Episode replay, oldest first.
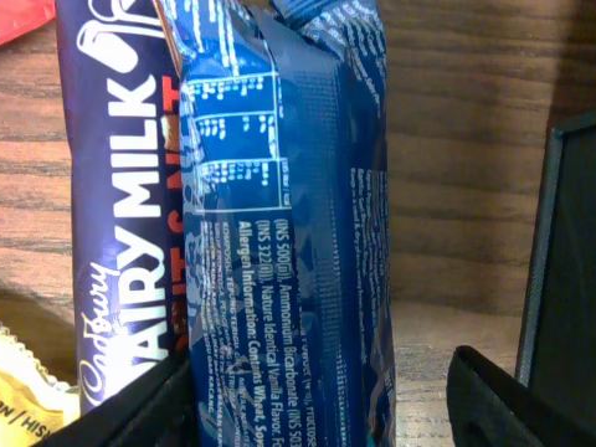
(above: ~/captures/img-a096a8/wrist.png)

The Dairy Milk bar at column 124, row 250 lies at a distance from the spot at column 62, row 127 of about 1.8 in.
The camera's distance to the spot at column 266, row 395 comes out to 2.9 in.
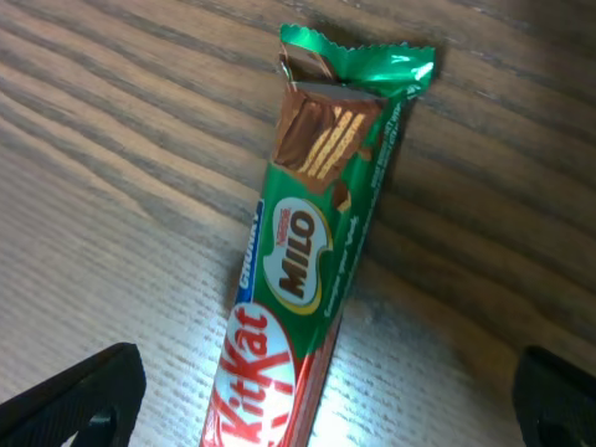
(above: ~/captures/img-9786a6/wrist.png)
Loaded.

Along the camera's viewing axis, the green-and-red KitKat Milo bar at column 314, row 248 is 3.8 in out.
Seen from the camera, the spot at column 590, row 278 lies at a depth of 3.9 in.
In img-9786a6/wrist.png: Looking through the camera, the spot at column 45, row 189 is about 5.5 in away.
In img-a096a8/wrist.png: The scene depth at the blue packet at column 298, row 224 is 2.8 in.
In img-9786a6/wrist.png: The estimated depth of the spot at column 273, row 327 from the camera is 3.9 in.
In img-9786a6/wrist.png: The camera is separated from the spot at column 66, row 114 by 5.4 in.
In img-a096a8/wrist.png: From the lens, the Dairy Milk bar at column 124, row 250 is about 3.7 in away.
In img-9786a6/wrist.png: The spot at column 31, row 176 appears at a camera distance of 5.6 in.
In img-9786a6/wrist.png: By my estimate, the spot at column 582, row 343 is 3.9 in from the camera.
